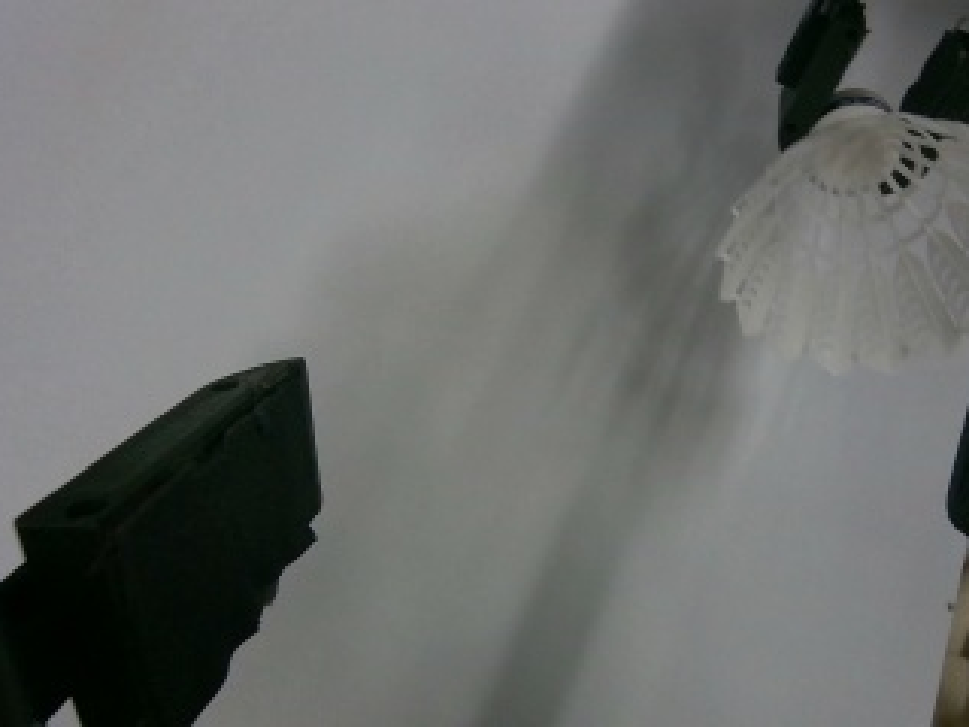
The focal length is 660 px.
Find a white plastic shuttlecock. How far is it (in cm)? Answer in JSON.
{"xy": [891, 228], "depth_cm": 16.7}
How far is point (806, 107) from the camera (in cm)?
17.5
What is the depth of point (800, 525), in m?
0.21
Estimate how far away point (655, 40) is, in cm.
27.2
